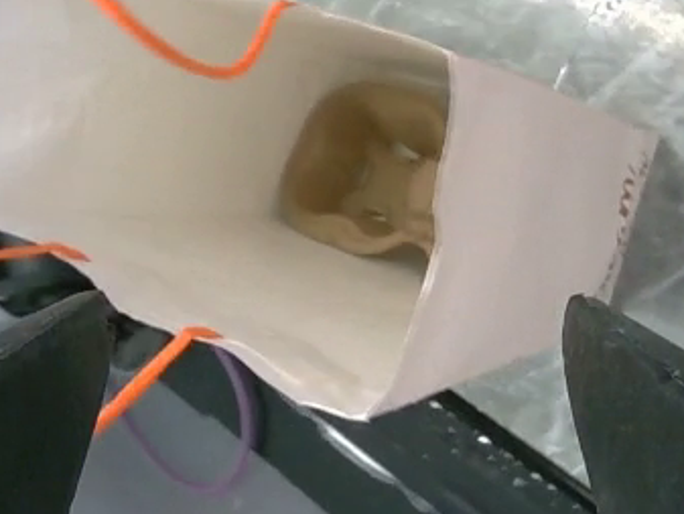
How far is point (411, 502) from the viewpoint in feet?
1.747

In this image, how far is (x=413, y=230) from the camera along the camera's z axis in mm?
467

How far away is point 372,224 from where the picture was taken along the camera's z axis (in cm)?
49.3

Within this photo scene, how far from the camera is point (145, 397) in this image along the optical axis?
665 mm

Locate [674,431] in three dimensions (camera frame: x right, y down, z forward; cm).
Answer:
(4.1, 2.1, 9.7)

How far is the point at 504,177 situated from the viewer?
0.259m

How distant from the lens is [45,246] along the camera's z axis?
1.075 ft

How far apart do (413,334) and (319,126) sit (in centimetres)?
29.9

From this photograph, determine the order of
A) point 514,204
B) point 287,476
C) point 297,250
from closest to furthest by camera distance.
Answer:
point 514,204 → point 297,250 → point 287,476

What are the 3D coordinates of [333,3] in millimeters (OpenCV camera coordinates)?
(-6, -179, 554)

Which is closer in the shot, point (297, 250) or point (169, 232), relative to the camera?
point (169, 232)

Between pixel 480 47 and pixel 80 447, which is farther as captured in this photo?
pixel 480 47

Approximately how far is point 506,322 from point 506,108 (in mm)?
84

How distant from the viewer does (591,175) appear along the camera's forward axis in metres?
0.344

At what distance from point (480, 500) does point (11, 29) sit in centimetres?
38.0

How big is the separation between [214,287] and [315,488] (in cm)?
28.7

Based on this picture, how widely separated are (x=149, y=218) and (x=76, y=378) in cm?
28.0

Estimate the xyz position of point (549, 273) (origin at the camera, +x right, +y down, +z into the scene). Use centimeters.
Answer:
(8.4, 0.6, 32.3)

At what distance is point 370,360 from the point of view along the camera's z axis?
0.286 metres

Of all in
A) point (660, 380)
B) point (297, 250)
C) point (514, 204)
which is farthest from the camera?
point (297, 250)

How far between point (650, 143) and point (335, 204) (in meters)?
0.199

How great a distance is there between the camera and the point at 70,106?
361mm

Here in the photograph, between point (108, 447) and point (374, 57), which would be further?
point (108, 447)
